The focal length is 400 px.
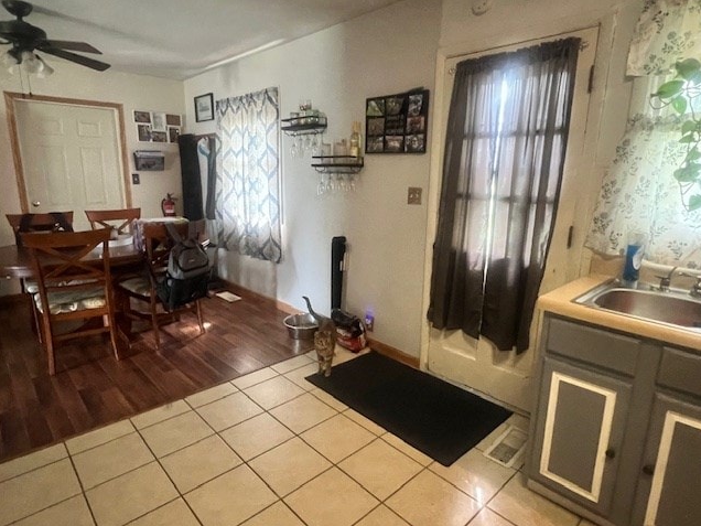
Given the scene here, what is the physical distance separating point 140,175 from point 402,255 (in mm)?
3475

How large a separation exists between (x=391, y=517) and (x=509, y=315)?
3.90 ft

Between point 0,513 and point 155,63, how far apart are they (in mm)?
3861

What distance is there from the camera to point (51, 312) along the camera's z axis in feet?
8.42

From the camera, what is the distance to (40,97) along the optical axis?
387 centimetres

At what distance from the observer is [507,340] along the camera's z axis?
2.23 m

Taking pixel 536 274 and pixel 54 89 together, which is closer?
pixel 536 274

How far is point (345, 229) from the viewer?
315cm

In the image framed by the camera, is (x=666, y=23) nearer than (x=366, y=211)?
Yes

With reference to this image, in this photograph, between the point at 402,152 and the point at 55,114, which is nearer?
the point at 402,152

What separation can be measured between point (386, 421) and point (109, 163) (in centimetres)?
414

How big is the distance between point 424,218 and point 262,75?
85.7 inches

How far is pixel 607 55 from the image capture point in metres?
1.78

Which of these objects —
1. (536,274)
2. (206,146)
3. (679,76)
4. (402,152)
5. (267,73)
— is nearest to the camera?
(679,76)

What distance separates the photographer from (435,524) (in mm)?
1567

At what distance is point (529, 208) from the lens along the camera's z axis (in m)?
2.07

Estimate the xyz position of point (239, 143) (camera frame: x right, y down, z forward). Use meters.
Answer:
(-1.12, -1.21, 4.02)

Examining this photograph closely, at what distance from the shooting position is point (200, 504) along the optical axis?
64.9 inches

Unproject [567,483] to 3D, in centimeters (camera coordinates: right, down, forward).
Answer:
(87, 89, 160)

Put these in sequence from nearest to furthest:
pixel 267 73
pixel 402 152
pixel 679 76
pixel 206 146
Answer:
pixel 679 76 < pixel 402 152 < pixel 267 73 < pixel 206 146

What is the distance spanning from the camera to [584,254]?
1.96 metres

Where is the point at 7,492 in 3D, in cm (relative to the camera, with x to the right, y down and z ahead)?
(-146, 98, 169)

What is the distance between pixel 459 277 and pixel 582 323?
3.22 ft
